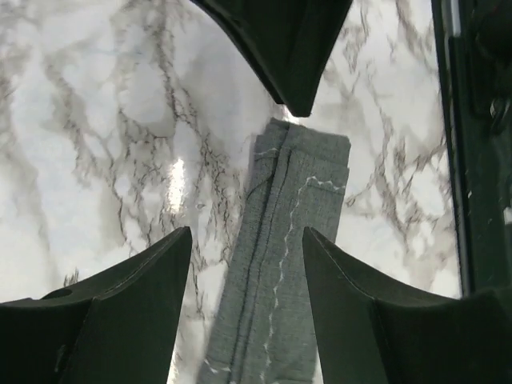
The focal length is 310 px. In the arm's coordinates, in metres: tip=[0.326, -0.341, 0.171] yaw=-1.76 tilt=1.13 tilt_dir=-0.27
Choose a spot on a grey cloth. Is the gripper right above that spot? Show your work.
Grey cloth: pixel (262, 343)
Going straight down, the gripper lands at: (224, 254)
Error right in the image ≈ 0.030 m
Error up in the image ≈ -0.074 m
Image right, in the arm's axes = (cos(yaw), sin(yaw)) = (cos(-1.76), sin(-1.76)) = (-0.188, -0.982)
Image up, in the arm's axes = (-sin(yaw), cos(yaw)) = (0.982, -0.188)
Move = error right × image right + error up × image up = 0.030 × (-0.188, -0.982) + (-0.074) × (0.982, -0.188) = (-0.078, -0.016) m
New position = tip + move = (0.326, -0.341) + (-0.078, -0.016) = (0.248, -0.357) m
Length of the move = √((-0.078)² + (-0.016)²) = 0.080 m
Lined up (within 0.02 m)? 0.080 ≥ 0.02, so no
